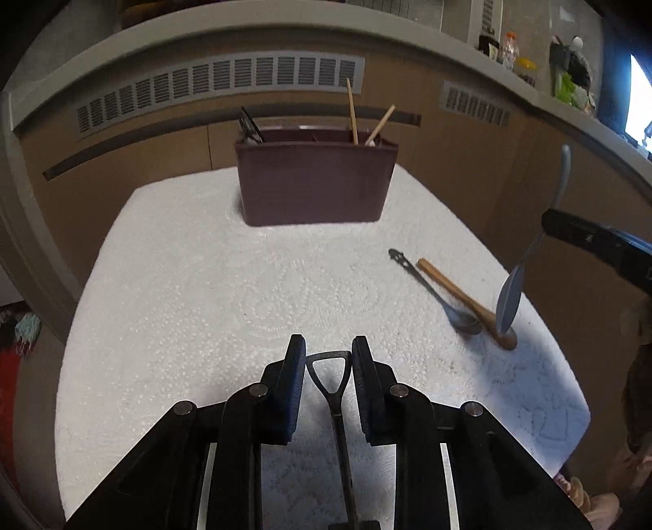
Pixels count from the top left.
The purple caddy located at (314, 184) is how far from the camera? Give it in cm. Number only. 26.8
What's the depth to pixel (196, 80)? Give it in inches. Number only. 11.3
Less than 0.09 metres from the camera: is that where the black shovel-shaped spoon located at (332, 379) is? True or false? false
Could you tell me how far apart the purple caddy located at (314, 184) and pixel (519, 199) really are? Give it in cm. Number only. 72.8
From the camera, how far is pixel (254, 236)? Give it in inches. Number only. 11.1
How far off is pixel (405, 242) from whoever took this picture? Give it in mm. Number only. 300
